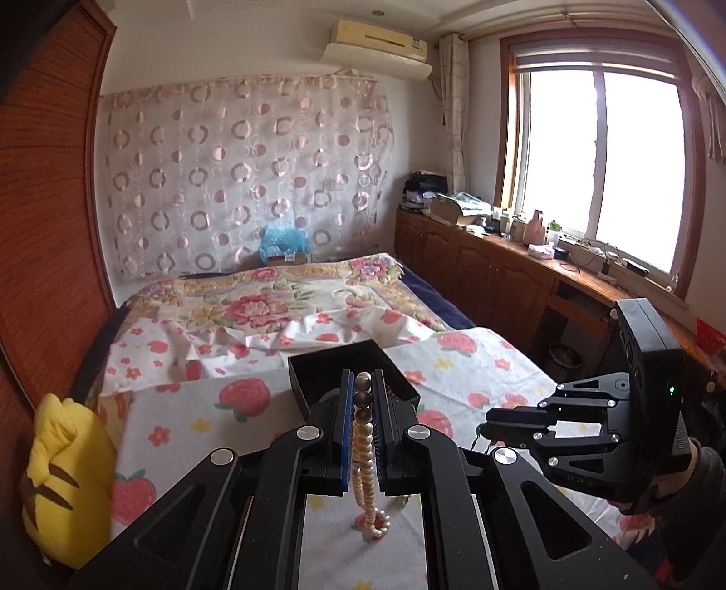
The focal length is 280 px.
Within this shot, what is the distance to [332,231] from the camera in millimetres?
2173

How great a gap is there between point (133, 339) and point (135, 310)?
26.2cm

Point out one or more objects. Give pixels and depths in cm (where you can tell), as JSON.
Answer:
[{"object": "wooden wardrobe", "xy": [41, 204]}, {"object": "yellow plush toy", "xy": [68, 481]}, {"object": "pearl necklace", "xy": [365, 459]}, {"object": "floral blanket", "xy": [272, 299], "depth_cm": 120.3}]

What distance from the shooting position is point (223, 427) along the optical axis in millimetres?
305

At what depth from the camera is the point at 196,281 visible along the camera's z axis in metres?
1.246

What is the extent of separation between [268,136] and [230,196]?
20.24 inches

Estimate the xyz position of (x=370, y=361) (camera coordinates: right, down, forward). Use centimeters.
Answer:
(1.1, 7.7, 40.2)

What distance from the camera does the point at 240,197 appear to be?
1.771 meters

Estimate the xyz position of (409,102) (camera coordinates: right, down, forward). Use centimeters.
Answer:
(39.9, -175.7, 188.5)

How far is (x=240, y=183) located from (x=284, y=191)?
0.349 meters

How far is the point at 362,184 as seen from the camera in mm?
2071

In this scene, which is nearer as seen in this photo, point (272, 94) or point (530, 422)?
point (530, 422)

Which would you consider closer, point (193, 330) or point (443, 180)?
point (193, 330)

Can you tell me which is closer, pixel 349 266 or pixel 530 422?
pixel 530 422

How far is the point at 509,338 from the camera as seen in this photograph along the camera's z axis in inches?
57.52

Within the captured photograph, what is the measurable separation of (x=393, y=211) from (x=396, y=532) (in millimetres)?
2373

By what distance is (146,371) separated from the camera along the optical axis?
2.097 feet

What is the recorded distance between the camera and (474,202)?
1738 mm
